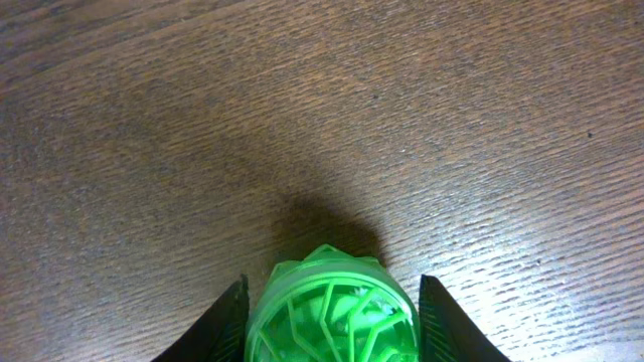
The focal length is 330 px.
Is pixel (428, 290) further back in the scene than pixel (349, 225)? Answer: No
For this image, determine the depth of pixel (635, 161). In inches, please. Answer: 4.4 in
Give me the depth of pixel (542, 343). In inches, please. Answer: 4.6 in
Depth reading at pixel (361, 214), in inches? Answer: 4.2 in
